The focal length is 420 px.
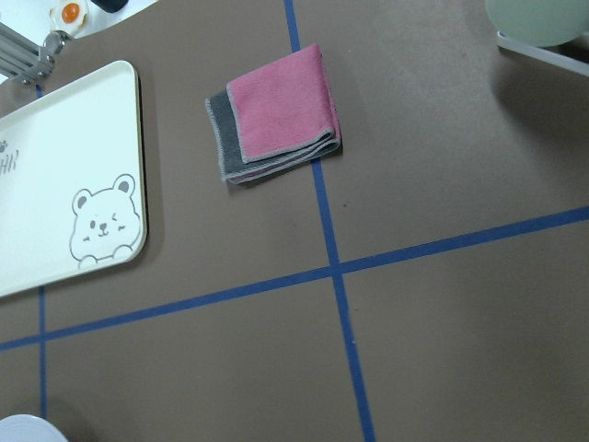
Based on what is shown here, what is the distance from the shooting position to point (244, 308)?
0.420 m

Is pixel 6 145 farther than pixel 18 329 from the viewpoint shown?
Yes

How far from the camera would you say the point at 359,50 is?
0.426 m

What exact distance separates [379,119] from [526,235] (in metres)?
0.163

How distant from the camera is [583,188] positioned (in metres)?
0.323

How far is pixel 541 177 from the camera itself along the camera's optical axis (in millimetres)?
336

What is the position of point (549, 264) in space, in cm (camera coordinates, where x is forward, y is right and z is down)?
(32.2, 19.4, 3.4)

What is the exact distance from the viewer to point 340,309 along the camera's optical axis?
14.97 inches

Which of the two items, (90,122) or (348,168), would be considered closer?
(348,168)

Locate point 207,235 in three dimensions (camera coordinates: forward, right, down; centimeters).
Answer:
(45.5, -9.3, 1.7)

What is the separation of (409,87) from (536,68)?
103 mm

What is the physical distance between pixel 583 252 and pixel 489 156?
0.334ft

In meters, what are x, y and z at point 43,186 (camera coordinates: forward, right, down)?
(0.579, -0.343, -0.045)

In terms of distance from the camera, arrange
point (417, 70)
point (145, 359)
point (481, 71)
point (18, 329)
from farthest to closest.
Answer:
point (18, 329) > point (145, 359) > point (417, 70) > point (481, 71)

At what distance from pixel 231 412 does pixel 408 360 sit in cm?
17.6

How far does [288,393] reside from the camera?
0.384 metres

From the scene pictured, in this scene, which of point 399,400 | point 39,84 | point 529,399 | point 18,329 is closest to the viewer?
point 529,399

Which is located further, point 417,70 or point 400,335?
point 417,70

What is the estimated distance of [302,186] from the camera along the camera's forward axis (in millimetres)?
421

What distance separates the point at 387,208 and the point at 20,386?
49.8 cm

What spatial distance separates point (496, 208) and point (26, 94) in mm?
661

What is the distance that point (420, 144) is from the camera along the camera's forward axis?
0.382 meters

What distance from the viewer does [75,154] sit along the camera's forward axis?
0.566 metres
